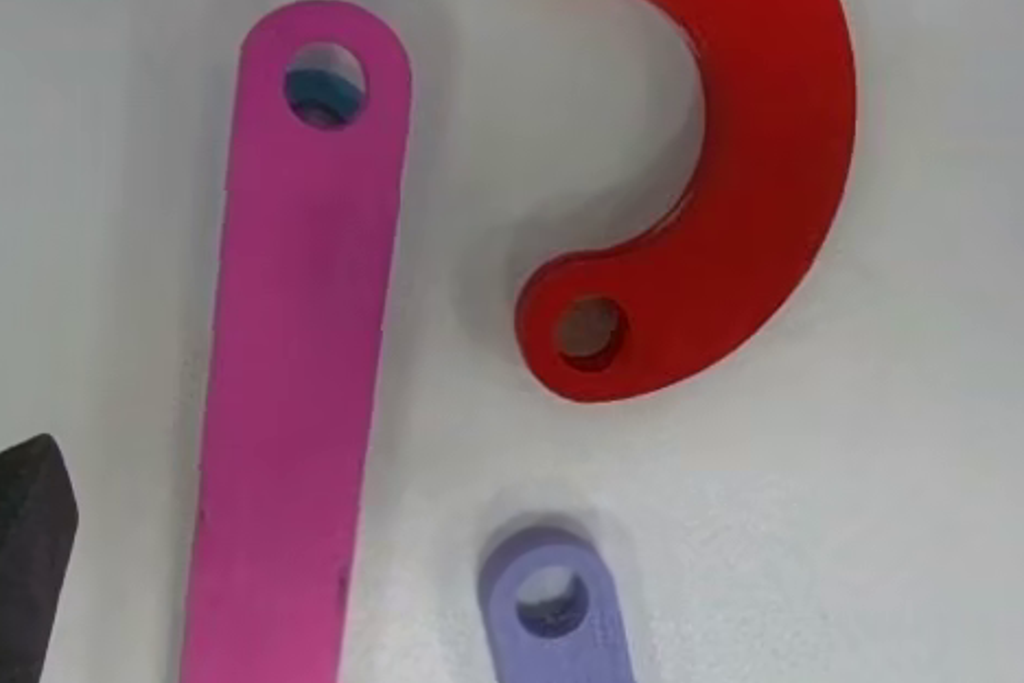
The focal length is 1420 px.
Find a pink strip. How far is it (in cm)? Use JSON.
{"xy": [311, 171], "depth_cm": 16.3}
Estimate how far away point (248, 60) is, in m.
0.158
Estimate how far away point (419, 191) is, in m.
0.175
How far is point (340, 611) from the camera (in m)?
0.183
